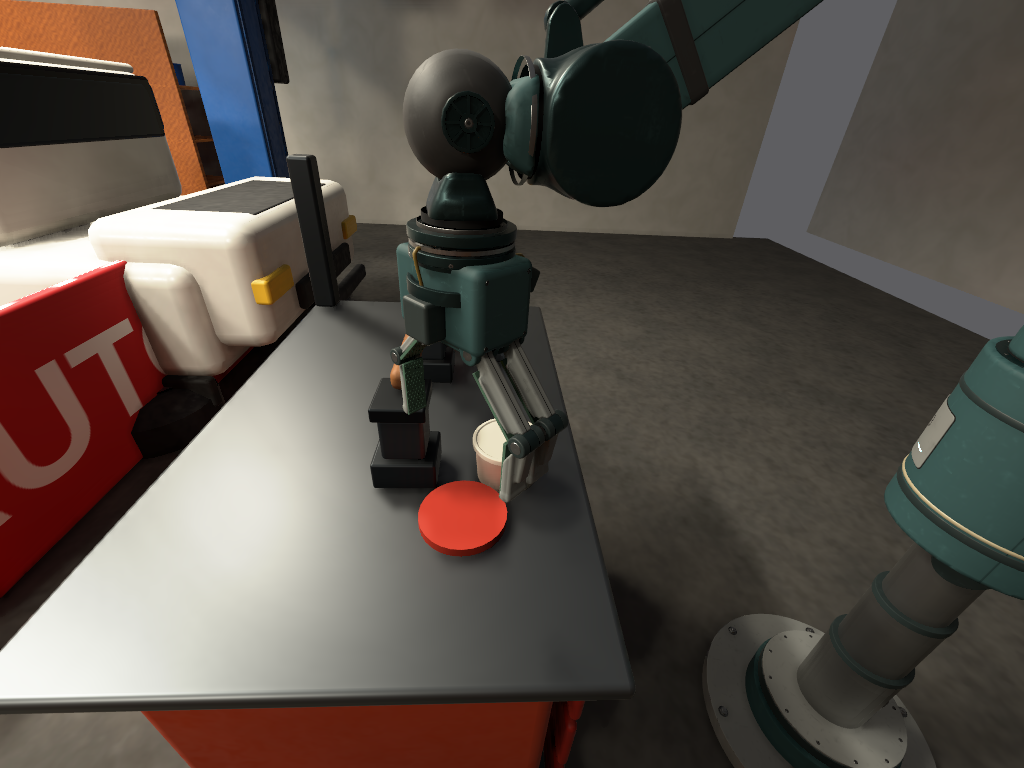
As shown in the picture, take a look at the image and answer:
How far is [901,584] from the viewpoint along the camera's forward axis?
0.90 metres

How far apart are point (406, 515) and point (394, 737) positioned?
0.32m

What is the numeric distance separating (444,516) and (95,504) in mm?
1955

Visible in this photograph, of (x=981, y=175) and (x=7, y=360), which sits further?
(x=981, y=175)

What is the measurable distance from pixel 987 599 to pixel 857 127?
7176 millimetres

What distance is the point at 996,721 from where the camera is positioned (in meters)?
1.25

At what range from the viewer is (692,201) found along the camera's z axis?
20.269 ft

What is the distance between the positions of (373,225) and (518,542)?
6.28 meters

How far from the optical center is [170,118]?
4.66m

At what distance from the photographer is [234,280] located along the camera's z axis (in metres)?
1.93

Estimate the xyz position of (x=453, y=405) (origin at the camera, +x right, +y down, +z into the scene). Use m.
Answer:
(-0.120, 0.044, 0.892)

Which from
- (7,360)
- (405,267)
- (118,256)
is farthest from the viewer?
(118,256)

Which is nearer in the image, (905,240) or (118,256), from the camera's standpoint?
(118,256)

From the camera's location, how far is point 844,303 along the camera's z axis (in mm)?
4250

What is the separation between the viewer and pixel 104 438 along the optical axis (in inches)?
69.59

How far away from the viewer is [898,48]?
18.385ft

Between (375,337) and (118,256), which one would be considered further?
(118,256)

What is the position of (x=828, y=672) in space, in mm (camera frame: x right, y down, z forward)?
(770, 702, 1057)

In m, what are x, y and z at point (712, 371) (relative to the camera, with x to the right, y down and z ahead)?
(1.359, -0.085, 2.943)

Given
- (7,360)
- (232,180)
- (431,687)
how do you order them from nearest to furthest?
(431,687), (7,360), (232,180)

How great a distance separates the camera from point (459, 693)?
45.4cm

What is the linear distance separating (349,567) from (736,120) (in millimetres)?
7031

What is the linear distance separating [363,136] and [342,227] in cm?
340.0
